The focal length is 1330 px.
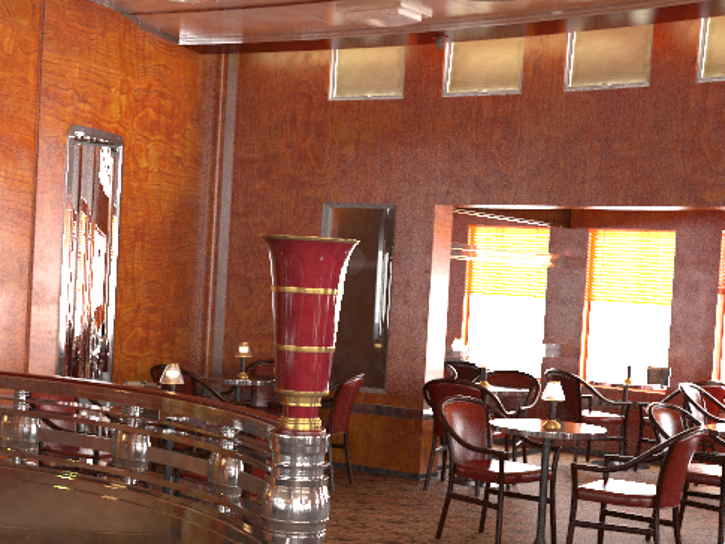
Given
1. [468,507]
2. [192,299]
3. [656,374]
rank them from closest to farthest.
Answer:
1. [468,507]
2. [192,299]
3. [656,374]

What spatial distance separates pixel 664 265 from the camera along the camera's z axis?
11.8 metres

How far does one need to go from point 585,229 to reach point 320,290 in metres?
7.36

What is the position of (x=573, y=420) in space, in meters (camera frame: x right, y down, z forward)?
(1.74, 1.23, 10.97)

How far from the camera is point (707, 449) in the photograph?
1137 centimetres

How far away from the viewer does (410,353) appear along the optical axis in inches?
390

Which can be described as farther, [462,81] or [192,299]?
[192,299]

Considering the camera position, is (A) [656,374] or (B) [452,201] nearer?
(B) [452,201]

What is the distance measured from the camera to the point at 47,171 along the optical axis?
823 centimetres

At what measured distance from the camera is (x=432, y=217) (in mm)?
9845

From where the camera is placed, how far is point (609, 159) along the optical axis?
9.00 metres

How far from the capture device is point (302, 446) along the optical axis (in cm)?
512

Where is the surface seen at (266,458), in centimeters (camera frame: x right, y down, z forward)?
(-41, 80, 567)

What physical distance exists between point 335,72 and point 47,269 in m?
3.15

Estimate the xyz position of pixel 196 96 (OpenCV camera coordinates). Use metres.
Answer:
(-1.30, -1.37, 10.37)

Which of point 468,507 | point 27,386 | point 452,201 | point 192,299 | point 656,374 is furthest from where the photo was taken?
point 656,374

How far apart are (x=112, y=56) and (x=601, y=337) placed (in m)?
5.43

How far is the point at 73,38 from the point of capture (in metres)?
8.40

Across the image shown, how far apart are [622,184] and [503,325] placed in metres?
2.55

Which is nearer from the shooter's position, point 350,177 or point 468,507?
point 468,507

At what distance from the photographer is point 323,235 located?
1037 centimetres

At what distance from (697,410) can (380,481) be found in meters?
2.60

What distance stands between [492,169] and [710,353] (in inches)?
121
